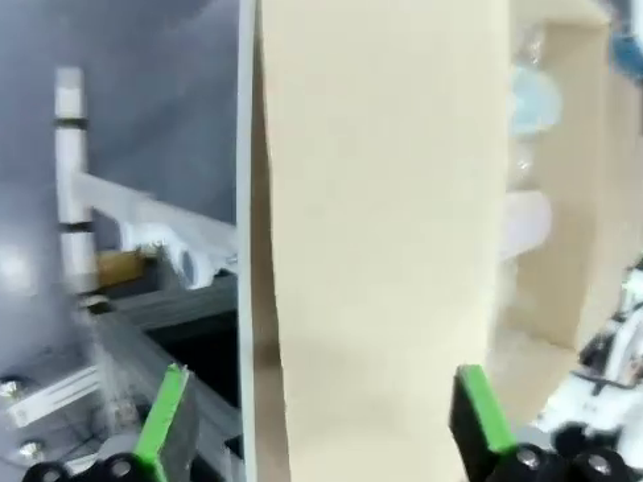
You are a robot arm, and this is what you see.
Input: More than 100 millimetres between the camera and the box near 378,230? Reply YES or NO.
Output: YES
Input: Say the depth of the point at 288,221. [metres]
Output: Somewhere near 0.207 metres.
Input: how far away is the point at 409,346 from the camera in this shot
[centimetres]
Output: Roughly 24.5 centimetres.
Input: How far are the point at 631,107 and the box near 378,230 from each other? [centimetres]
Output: About 46.8 centimetres apart.
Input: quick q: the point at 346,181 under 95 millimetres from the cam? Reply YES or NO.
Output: NO
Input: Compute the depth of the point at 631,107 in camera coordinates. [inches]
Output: About 19.1 inches.
